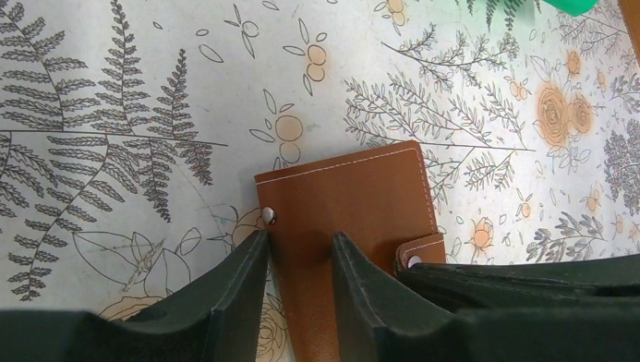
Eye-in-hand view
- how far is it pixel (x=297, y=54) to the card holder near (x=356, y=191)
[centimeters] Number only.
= 6.3
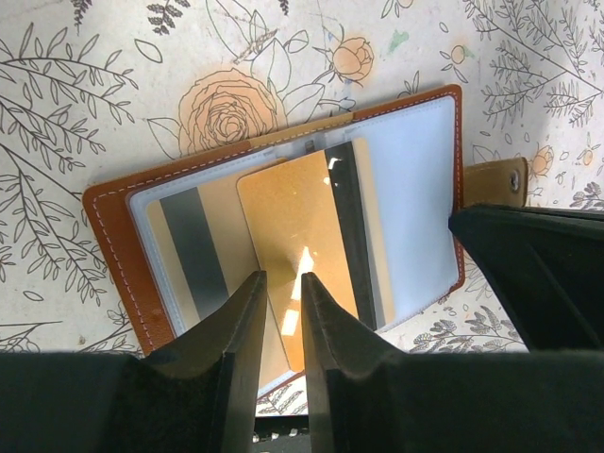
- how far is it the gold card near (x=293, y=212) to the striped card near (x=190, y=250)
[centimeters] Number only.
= 4.0
